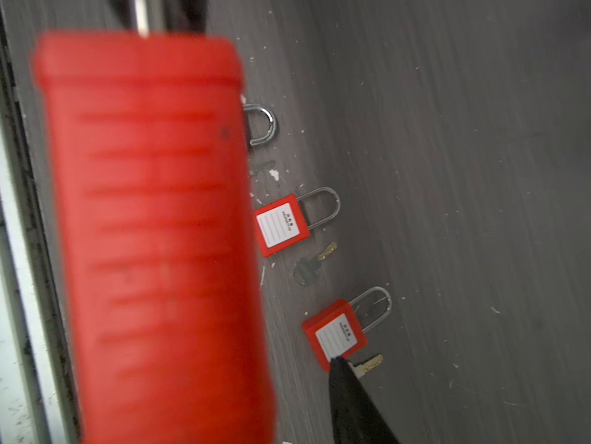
**Question:** If a laser pointer's dot moved from the red lock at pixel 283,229 to the small silver key at pixel 377,359 on a screen displaying this picture, would it travel right or left?
A. right B. left
**Answer:** A.

**Question:** In Hebrew reading order, which of the small silver key at pixel 377,359 or the red lock would be read last?
A. the red lock B. the small silver key
**Answer:** A.

**Question:** Rotate this image 180 degrees: would the small silver key at pixel 377,359 then appear higher than the red lock?
A. yes B. no
**Answer:** A.

